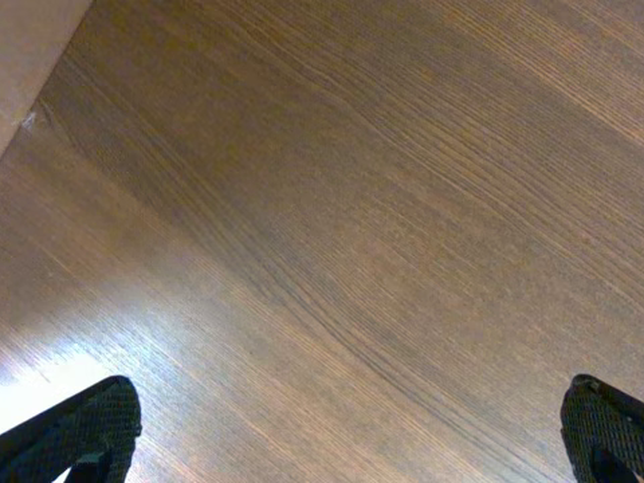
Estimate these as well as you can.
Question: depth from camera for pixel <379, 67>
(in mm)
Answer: 363 mm.

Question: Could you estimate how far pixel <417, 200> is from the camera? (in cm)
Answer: 35.6 cm.

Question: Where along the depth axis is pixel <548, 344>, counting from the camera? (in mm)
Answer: 330 mm.

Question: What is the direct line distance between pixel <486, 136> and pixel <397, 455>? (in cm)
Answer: 27.4 cm.

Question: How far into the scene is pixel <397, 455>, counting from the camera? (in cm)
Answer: 36.0 cm.

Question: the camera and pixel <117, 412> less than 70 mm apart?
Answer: Nope.

